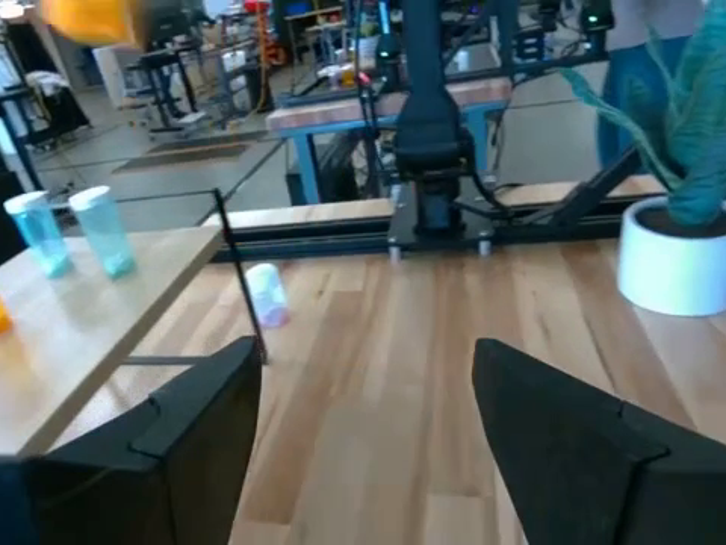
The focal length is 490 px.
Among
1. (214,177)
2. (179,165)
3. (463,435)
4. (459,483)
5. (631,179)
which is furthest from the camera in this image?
(179,165)

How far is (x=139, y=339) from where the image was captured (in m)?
0.30

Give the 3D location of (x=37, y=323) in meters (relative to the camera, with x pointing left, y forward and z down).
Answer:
(0.218, 0.312, 0.034)

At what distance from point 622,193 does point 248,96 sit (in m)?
5.06

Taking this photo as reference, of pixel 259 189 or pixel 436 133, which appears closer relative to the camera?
pixel 436 133

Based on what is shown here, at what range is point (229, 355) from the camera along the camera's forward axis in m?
0.09

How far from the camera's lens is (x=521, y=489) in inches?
3.45

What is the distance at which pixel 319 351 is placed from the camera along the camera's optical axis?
1.589 feet

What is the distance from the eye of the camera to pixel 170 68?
5003 mm

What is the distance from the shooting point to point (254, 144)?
434.7 cm

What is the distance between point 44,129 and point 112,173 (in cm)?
79.2

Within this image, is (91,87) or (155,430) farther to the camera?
(91,87)

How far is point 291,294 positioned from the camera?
59.0 centimetres

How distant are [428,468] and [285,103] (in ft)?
5.41

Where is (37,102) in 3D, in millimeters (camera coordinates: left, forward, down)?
(2926, 4198, -1528)

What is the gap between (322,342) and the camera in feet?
1.63

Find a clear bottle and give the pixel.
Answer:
[266, 292]

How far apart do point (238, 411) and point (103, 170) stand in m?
4.94
